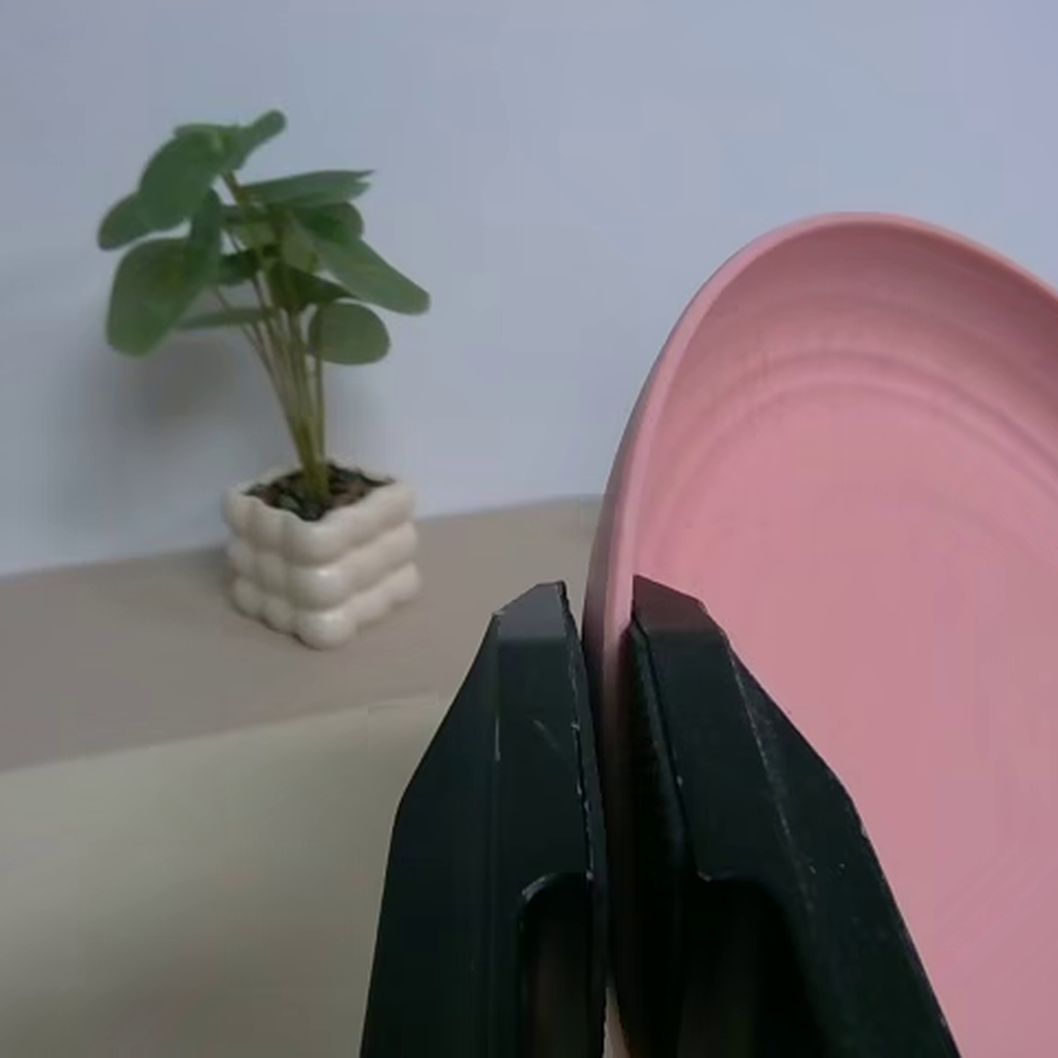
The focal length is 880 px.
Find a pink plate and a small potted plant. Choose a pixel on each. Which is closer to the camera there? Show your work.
Pink plate: at (933, 501), depth ~ 17.4 cm
Small potted plant: at (276, 258), depth ~ 44.5 cm
Comparison: 17.4 < 44.5
Answer: pink plate
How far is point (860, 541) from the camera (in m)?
0.158
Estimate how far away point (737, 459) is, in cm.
14.7
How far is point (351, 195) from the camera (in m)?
0.459
